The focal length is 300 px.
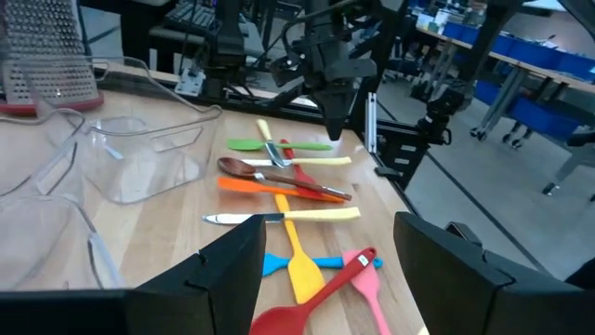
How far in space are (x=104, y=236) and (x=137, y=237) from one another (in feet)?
0.107

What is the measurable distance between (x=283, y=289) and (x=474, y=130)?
409.9 cm

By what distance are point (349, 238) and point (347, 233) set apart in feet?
0.039

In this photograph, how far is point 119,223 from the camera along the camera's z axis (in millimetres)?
349

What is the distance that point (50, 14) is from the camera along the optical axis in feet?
1.488

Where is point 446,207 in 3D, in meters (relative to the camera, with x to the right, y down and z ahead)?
(1.074, 0.274, 2.192)

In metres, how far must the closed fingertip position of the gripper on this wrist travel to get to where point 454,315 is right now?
0.049

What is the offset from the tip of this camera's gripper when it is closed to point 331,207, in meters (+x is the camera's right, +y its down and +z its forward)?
(0.040, 0.040, 0.365)

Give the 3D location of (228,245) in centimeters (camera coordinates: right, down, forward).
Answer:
(-1.9, 2.0, 7.9)

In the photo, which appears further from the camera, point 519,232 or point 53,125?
point 519,232

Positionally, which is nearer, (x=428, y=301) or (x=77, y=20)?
(x=428, y=301)

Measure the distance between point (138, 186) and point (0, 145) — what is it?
0.712ft

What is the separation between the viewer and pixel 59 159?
279 mm

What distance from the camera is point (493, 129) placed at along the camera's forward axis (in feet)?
13.549

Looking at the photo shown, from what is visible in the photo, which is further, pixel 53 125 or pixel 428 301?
pixel 53 125

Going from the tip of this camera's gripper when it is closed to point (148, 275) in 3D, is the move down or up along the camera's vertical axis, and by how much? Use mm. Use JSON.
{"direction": "down", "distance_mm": 88}

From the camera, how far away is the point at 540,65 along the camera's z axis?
318.2 centimetres

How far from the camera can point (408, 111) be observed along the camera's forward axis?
387.2cm

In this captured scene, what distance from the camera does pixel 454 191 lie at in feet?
7.975

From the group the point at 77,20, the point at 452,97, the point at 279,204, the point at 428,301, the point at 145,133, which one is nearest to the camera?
the point at 428,301

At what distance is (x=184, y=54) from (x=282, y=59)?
635mm

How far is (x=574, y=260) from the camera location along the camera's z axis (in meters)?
2.025

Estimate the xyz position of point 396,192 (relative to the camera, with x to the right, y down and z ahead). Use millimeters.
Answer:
(182, 41, 565)

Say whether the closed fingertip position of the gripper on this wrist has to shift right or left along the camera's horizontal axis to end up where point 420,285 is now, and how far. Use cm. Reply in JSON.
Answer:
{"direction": "right", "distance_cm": 2.5}

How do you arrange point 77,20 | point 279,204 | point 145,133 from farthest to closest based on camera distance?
point 77,20, point 279,204, point 145,133

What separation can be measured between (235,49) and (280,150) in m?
0.238

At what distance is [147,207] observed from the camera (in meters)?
0.381
